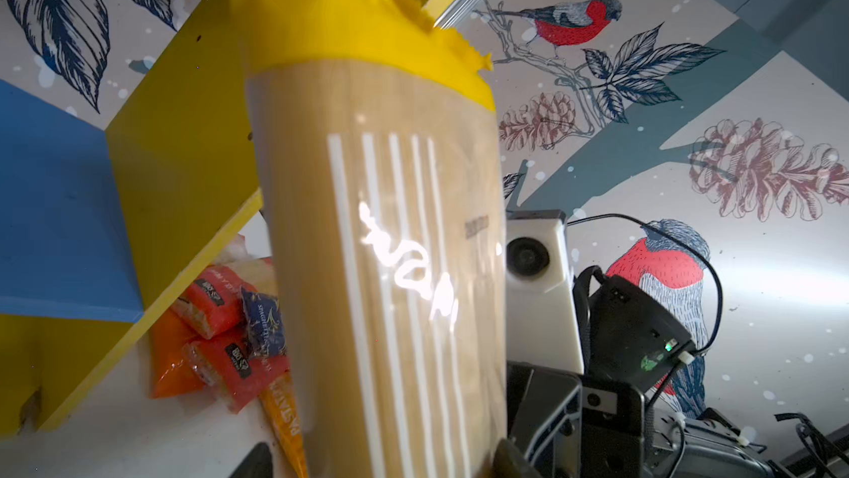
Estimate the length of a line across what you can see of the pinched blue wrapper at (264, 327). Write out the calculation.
True size ≈ 7.5 cm
Edges: (260, 293), (268, 356)
Apparent size = sqrt((268 - 260)^2 + (356 - 293)^2) = 64 px
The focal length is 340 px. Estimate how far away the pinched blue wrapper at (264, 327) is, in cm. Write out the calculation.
Distance = focal length * true size / apparent size = 340 * 7.5 / 64 = 39.8 cm
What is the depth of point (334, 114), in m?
0.06
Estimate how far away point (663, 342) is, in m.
0.21
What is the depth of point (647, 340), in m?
0.22
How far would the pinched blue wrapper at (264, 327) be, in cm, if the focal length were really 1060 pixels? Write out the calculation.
Distance = focal length * true size / apparent size = 1060 * 7.5 / 64 = 124.2 cm
